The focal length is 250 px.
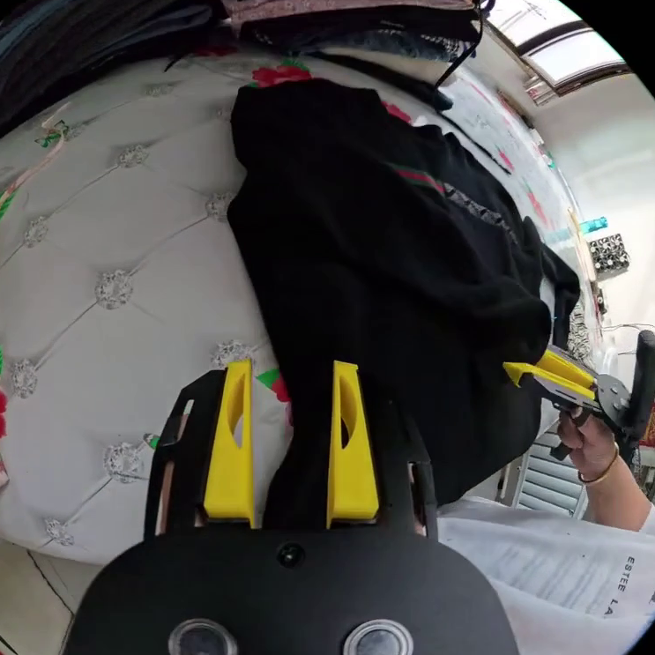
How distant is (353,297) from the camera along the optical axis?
0.696 feet

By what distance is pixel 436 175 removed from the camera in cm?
31.6

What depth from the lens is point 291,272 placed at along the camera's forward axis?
19.9 centimetres

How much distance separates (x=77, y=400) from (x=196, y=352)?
10.9 centimetres

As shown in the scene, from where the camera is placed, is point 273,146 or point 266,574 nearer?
point 266,574

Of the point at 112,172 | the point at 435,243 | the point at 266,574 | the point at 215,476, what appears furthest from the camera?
the point at 435,243

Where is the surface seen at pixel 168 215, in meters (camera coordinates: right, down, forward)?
(-0.131, -0.101, 0.175)

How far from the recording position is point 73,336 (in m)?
0.13

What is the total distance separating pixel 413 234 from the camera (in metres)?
0.25

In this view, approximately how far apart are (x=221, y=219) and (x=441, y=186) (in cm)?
30.2

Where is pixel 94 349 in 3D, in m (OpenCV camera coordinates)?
(-0.176, 0.010, 0.135)

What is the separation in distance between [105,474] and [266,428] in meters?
0.14

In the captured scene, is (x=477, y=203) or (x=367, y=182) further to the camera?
(x=477, y=203)

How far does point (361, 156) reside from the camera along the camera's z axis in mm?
253

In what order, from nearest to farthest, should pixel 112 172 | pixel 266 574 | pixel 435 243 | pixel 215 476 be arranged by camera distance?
1. pixel 266 574
2. pixel 215 476
3. pixel 112 172
4. pixel 435 243

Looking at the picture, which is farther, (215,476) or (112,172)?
(112,172)

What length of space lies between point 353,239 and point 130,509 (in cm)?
30.1

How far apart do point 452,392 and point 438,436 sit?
5.0cm

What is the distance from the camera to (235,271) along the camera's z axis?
192 mm

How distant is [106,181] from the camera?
0.497ft

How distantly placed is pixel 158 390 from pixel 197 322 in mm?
61

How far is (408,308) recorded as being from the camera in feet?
0.77

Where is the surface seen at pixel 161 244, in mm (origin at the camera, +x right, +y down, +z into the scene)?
(-132, -73, 170)
